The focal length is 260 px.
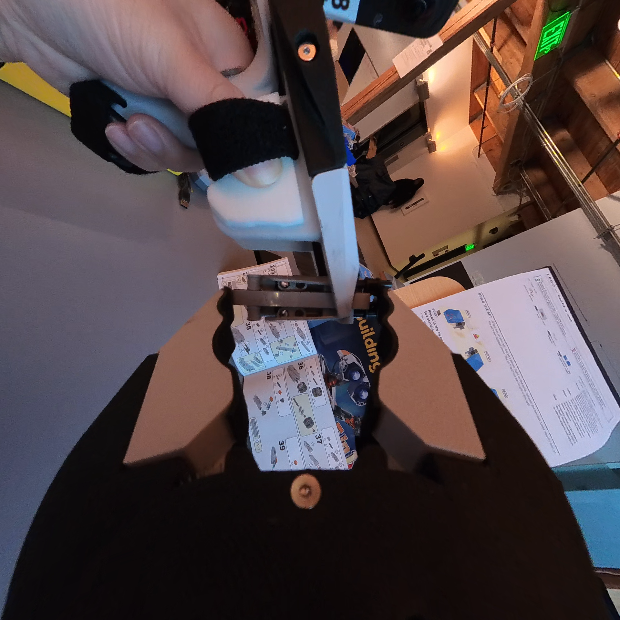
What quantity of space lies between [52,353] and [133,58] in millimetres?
258

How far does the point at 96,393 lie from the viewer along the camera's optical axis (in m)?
0.251

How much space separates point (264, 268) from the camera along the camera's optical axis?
0.460 metres

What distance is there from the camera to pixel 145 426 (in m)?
0.066

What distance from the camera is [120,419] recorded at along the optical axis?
0.068 meters

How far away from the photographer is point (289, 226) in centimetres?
11.1

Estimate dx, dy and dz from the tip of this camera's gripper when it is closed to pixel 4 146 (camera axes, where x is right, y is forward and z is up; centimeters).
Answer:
(-30.8, 11.1, 15.3)

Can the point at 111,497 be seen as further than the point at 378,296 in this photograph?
No

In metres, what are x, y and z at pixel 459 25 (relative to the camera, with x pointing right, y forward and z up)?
(1.437, 2.503, 2.736)

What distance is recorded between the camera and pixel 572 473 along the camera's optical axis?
10.839 feet

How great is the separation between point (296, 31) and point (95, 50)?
0.071m

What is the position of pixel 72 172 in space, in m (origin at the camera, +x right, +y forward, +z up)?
(-0.285, 0.312, 0.165)

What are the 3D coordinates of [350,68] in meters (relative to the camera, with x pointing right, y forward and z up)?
(0.306, 1.980, 1.835)

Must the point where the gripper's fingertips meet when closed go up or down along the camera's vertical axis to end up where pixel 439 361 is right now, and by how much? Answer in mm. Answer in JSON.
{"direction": "down", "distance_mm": 30}

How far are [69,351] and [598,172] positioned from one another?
19.540 ft

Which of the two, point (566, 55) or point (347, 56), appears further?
point (566, 55)

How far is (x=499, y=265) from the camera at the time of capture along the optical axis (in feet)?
12.759

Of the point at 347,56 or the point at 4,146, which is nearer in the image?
the point at 4,146

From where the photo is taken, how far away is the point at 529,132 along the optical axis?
423.5cm

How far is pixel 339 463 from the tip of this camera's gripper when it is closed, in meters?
0.298

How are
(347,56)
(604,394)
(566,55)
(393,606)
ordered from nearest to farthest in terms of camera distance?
(393,606) → (604,394) → (347,56) → (566,55)

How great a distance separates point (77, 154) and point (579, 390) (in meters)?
0.789

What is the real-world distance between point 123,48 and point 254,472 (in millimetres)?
138

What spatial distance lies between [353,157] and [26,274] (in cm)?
236.4

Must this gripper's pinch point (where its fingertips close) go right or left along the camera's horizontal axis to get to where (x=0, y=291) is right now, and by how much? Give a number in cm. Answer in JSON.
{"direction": "left", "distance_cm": 26.3}

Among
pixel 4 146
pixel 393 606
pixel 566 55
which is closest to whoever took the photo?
pixel 393 606

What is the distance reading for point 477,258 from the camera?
4.041 m
